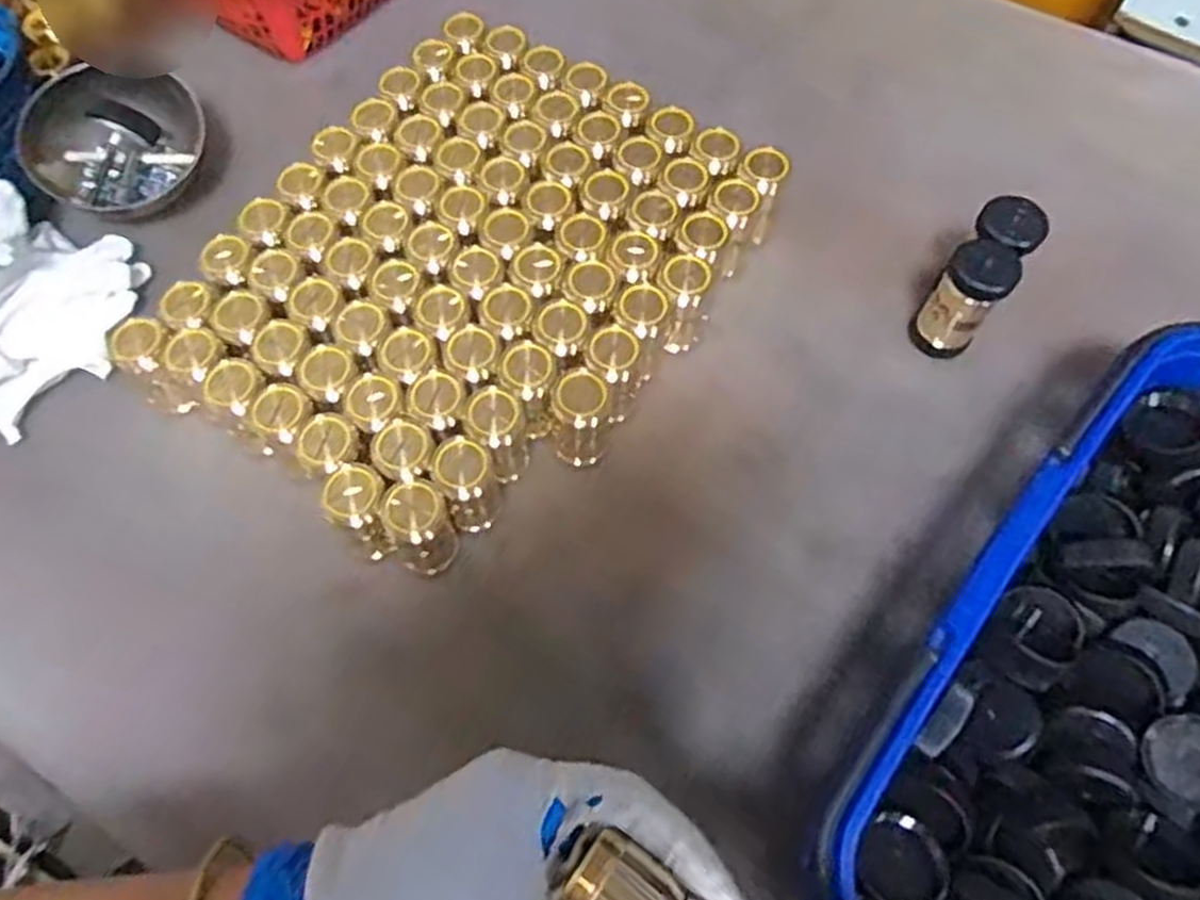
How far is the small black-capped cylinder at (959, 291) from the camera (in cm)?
48.0
